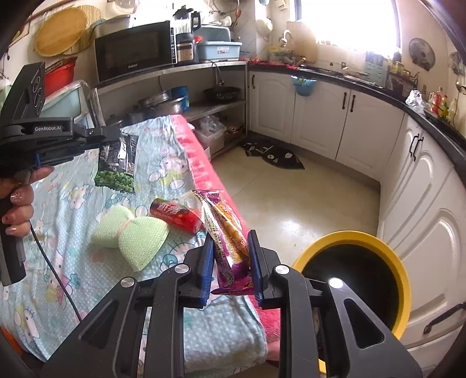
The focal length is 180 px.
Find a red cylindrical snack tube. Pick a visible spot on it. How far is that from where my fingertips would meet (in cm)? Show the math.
Where the fingertips would meet: pixel (232, 240), depth ≈ 12.9 cm
Red cylindrical snack tube: pixel (175, 215), depth ≈ 25.0 cm
Forward = object depth − fingertip depth = 25.0 − 12.9 = 12.1 cm
Right of the fingertips ≈ -8.3 cm
Down from the fingertips ≈ -0.1 cm
Straight-line distance = √(forward² + right² + down²) = √(12.1² + (-8.3)² + (-0.1)²) = 14.7 cm
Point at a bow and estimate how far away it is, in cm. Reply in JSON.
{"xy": [131, 235], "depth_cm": 21.2}
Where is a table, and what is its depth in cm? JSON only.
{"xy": [87, 203], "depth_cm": 30.2}
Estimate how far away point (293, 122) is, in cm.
129.6
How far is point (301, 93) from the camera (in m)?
1.059
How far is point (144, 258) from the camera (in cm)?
19.7
